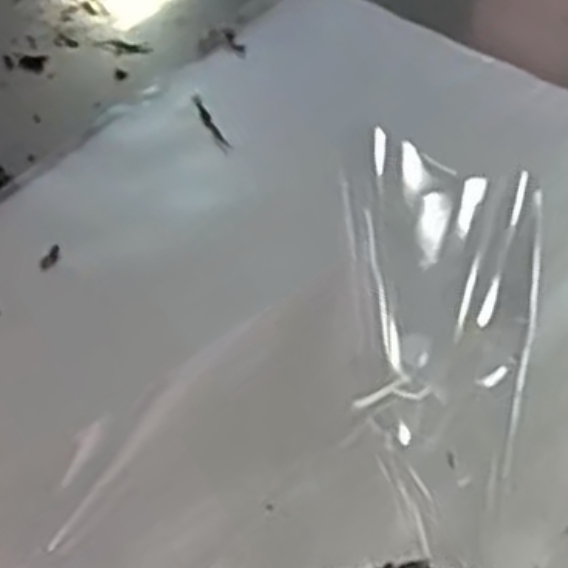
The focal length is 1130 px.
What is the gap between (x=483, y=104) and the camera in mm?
688

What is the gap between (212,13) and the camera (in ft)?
2.516

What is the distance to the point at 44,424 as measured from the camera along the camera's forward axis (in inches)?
21.47

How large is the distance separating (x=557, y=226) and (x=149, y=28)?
1.041ft

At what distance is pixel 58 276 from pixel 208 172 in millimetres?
109

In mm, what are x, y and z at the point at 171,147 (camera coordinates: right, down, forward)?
(-68, -83, 683)

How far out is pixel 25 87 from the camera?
737mm

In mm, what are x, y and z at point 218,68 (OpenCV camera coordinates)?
(-43, -141, 732)

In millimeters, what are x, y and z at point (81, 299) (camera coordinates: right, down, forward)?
(-108, 7, 615)

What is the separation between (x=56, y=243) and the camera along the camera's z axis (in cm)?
63.2

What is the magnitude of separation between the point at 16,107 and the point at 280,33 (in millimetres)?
179

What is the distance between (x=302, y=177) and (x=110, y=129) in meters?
0.127

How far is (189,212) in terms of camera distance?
2.135 ft

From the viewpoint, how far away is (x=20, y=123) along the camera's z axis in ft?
2.333

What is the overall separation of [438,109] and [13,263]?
0.266 m

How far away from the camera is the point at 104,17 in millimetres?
790

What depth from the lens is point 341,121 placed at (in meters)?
0.682
